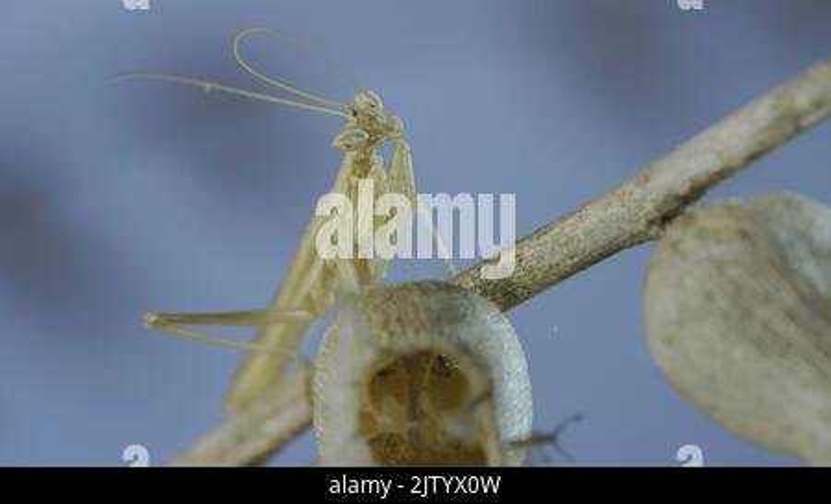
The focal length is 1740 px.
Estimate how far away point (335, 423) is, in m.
0.111
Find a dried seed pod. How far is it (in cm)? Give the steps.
Pixel: (421, 381)
Edges: (314, 379), (529, 383)
Apparent size = sqrt((529 - 314)^2 + (383 - 379)^2) = 215 px
Real size ≈ 1.4 cm
Distance = focal length * real size / apparent size = 1740 * 1.4 / 215 = 11.3 cm
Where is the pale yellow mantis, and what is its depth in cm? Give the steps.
Pixel: (307, 264)
Edges: (237, 408), (359, 91)
Apparent size = sqrt((359 - 237)^2 + (408 - 91)^2) = 340 px
Real size ≈ 2.9 cm
Distance = focal length * real size / apparent size = 1740 * 2.9 / 340 = 14.8 cm
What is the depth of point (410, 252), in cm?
14.7
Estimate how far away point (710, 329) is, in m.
0.107
